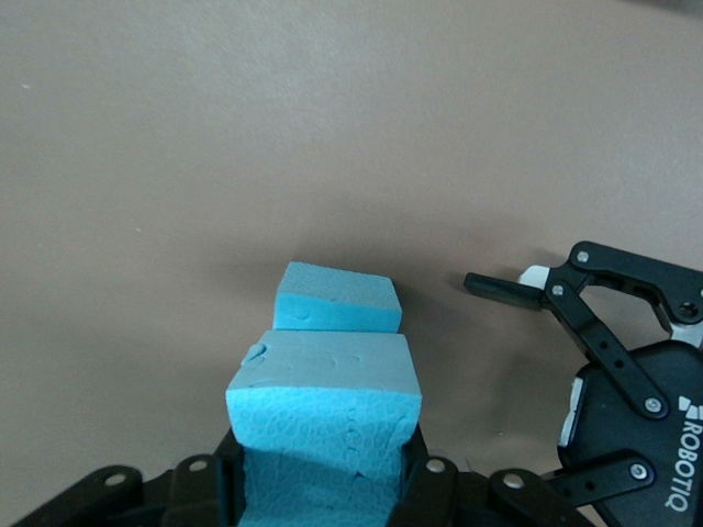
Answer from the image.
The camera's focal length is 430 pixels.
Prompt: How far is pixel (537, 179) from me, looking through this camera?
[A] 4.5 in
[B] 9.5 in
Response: B

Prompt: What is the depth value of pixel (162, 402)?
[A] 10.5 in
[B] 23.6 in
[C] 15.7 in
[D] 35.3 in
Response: A

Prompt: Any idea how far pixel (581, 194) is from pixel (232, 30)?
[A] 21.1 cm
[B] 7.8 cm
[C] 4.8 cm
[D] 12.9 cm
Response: A

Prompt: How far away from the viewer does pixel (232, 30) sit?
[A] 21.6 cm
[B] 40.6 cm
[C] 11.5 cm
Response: A

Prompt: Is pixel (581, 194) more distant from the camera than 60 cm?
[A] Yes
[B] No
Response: B

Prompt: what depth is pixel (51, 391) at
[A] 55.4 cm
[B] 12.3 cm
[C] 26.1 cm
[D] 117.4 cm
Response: C

